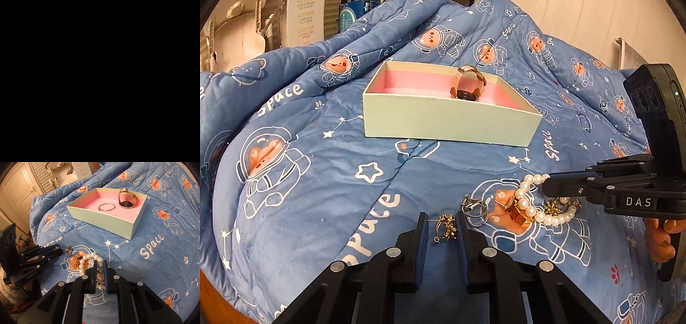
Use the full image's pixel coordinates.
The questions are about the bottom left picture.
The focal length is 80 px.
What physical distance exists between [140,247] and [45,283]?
8.76 inches

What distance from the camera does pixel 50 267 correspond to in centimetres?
14.7

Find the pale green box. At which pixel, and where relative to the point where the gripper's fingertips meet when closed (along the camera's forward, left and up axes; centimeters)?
(103, 220), offset (2.3, -0.7, 8.1)

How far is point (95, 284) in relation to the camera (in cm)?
7.2

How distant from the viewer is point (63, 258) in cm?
15.7

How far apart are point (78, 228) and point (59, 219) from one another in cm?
11.3

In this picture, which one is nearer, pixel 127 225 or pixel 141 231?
pixel 127 225

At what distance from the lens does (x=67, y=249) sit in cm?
16.7

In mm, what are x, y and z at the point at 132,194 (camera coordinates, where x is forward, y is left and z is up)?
(171, -91, 135)

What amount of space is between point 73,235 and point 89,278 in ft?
0.460

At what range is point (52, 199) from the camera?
268 millimetres

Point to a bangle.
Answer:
(106, 207)

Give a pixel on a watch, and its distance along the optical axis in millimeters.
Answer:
[126,201], 217 millimeters

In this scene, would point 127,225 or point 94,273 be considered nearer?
point 94,273

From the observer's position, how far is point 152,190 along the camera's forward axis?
0.662 feet

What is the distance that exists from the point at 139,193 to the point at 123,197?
58 mm

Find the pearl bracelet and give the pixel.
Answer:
(87, 258)

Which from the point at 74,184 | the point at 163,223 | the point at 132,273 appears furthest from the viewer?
the point at 74,184

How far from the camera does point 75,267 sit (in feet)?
0.458

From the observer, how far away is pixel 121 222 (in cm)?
12.7

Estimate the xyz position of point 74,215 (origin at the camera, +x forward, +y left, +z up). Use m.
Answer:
(0.221, 0.079, 0.082)
